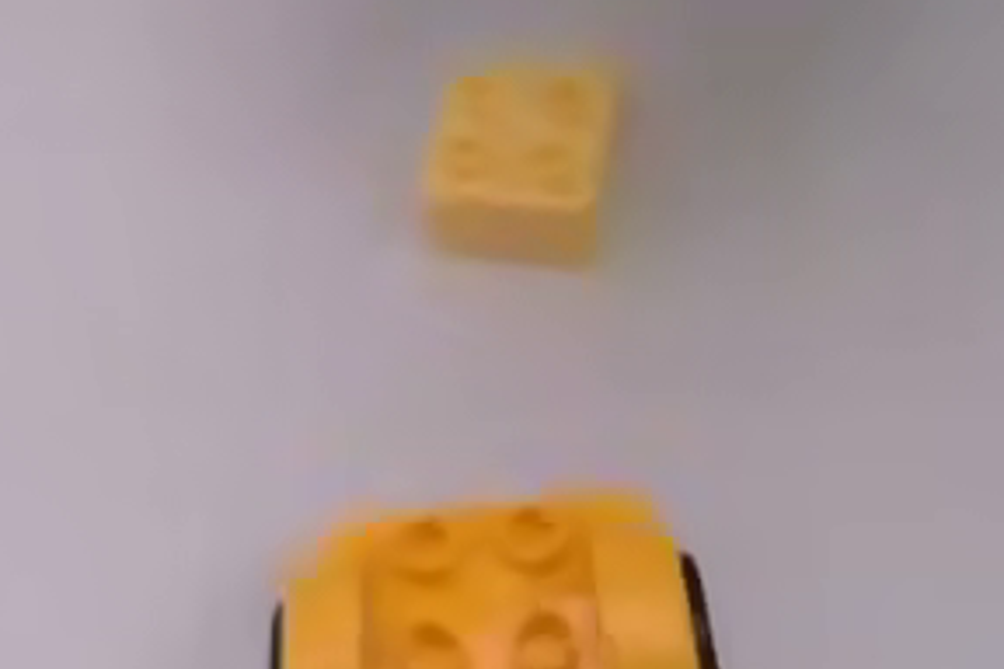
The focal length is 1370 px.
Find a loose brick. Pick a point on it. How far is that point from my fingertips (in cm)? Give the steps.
Where the fingertips would meet: pixel (410, 639), depth ≈ 9.5 cm
Loose brick: pixel (524, 165), depth ≈ 24.7 cm
Ahead = object depth − fingertip depth = 24.7 − 9.5 = 15.2 cm
Right of the fingertips ≈ 2.1 cm
Down from the fingertips ≈ -3.1 cm
Straight-line distance = √(ahead² + right² + down²) = √(15.2² + 2.1² + (-3.1)²) = 15.7 cm
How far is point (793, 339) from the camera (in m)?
0.24
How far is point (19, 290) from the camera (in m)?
0.27
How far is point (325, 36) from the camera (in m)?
0.31
